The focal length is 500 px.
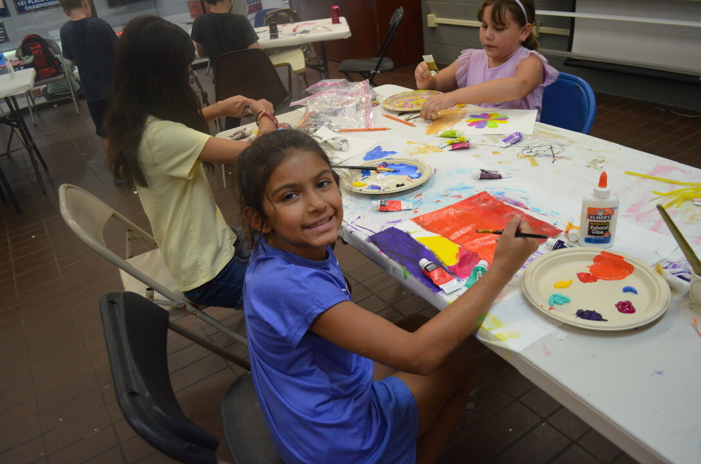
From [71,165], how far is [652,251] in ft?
17.5

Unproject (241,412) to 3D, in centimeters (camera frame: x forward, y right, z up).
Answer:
(125, -27, -45)

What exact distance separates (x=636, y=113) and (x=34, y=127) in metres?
6.97

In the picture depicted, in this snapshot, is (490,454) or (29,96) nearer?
(490,454)

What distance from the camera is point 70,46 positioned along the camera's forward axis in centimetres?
392

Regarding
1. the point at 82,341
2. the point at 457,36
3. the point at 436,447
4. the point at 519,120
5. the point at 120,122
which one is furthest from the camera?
the point at 457,36

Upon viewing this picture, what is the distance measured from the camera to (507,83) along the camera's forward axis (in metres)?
2.10

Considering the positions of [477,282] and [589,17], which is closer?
[477,282]

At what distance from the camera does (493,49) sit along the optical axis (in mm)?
2289

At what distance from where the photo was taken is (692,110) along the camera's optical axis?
162 inches

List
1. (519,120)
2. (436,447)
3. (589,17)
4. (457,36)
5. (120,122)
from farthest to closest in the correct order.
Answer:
(457,36), (589,17), (519,120), (120,122), (436,447)

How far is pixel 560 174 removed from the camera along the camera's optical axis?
61.2 inches

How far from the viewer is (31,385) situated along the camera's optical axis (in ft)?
7.59

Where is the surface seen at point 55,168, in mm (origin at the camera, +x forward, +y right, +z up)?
(5074, -3000, 647)

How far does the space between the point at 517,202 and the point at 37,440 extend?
206cm

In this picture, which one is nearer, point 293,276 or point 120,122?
point 293,276

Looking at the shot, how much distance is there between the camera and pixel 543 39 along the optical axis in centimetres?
491

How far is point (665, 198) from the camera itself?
135 cm

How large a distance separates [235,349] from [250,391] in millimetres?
1102

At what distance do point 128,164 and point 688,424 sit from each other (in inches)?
62.4

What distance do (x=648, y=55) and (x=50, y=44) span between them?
700 cm

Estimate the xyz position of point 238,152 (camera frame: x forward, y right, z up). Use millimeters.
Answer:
(1660, -372, 265)

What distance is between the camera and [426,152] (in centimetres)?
184
